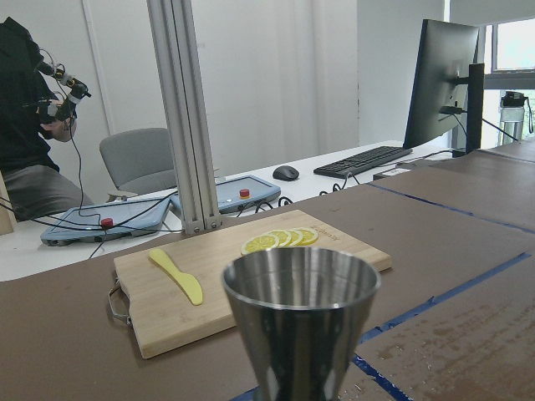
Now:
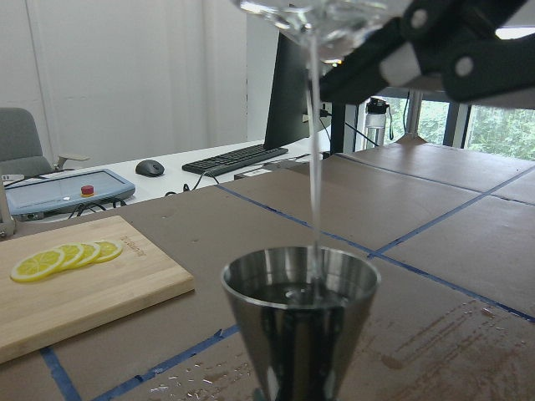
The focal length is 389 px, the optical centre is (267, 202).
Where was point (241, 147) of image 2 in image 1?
[362, 150]
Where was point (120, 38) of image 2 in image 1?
[238, 58]
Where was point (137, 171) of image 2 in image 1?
[274, 176]
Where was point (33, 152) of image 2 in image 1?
[173, 165]
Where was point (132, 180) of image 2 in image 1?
[276, 184]
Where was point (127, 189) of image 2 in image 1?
[274, 191]
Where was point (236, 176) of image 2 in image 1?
[375, 176]
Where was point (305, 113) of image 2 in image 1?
[440, 111]
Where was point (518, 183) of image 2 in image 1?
out of view
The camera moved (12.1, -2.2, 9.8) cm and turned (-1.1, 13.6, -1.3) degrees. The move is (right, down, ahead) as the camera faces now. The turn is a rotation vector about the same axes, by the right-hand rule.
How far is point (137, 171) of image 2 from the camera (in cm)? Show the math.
In image 1: (274, 176)
Lens distortion: small
With the camera's turn undone = (274, 176) rotated by (1.1, -13.6, 1.3) degrees = (181, 167)
Disparity in x = 181 - 137 = 44 px
Pixels from centre = 181 - 267 = -86 px
Depth = (focal length * move right - pixels from centre * move ahead) / disparity = (389 * 12.1 - (-86) * 9.8) / 44 = (4706.9 - (-842.8)) / 44 = 5549.7 / 44 = 126.1 cm
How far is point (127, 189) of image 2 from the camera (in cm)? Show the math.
In image 1: (274, 191)
Lens distortion: small
With the camera's turn undone = (274, 191) rotated by (1.1, -13.6, 1.3) degrees = (181, 182)
Disparity in x = 181 - 127 = 54 px
Pixels from centre = 181 - 267 = -86 px
Depth = (focal length * move right - pixels from centre * move ahead) / disparity = (389 * 12.1 - (-86) * 9.8) / 54 = (4706.9 - (-842.8)) / 54 = 5549.7 / 54 = 102.8 cm
